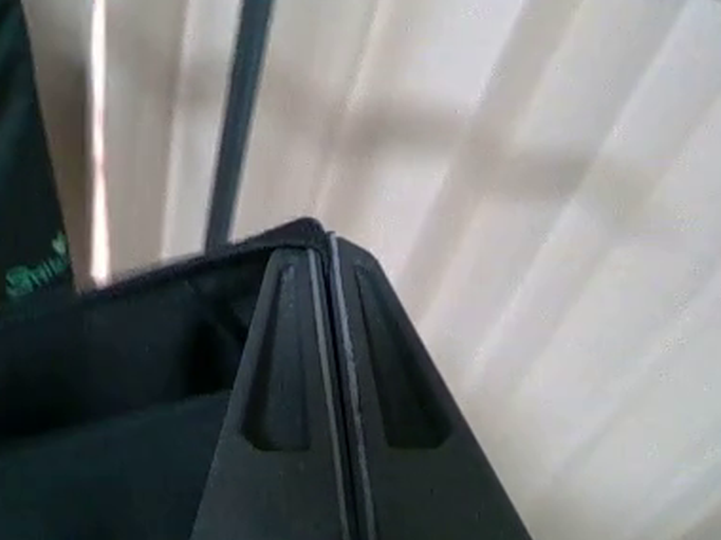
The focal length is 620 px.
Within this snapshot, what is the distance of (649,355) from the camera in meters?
0.798

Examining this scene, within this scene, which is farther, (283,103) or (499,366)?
(499,366)

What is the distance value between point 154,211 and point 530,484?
71.7 cm

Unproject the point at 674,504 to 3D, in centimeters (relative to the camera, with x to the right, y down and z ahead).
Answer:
(47.2, 35.8, 98.2)

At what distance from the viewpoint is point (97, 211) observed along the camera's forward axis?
773 mm

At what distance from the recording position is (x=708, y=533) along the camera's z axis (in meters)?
0.998

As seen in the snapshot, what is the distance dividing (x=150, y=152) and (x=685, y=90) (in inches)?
21.62

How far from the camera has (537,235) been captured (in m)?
0.710

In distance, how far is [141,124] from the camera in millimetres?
687

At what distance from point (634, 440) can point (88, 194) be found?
2.689ft

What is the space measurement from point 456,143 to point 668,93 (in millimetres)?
190

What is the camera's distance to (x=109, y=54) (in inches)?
24.97

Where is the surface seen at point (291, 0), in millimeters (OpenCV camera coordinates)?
(-66, -256, 586)

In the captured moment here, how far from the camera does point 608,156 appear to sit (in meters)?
0.640

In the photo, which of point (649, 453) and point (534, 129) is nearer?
point (534, 129)

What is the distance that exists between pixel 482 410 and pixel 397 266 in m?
0.285

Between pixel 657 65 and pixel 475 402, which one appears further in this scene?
pixel 475 402

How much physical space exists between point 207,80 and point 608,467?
788mm

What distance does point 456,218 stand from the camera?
711mm

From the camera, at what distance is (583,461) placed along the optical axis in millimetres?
953

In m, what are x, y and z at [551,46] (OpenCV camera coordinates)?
(0.169, -0.200, 0.581)
